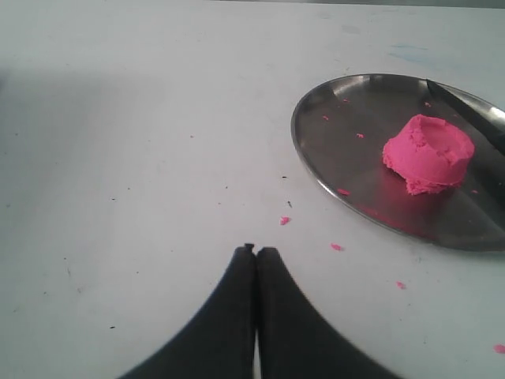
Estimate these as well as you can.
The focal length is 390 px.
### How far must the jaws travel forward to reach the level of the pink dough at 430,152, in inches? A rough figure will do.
Around 8 in to go.

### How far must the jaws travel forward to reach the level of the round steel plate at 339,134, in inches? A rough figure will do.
Around 11 in to go.

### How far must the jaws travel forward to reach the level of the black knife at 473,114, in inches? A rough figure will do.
Around 13 in to go.

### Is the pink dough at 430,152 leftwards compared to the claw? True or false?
false

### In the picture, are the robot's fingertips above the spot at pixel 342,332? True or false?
True.

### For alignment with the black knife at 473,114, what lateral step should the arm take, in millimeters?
Around 251 mm right.

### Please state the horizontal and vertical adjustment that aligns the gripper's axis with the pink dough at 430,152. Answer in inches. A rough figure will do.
Shift 6 in right and 1 in down.

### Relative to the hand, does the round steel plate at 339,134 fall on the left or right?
For the round steel plate at 339,134, it's right.

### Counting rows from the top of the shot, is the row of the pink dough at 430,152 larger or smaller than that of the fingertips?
The row number is smaller for the pink dough at 430,152.

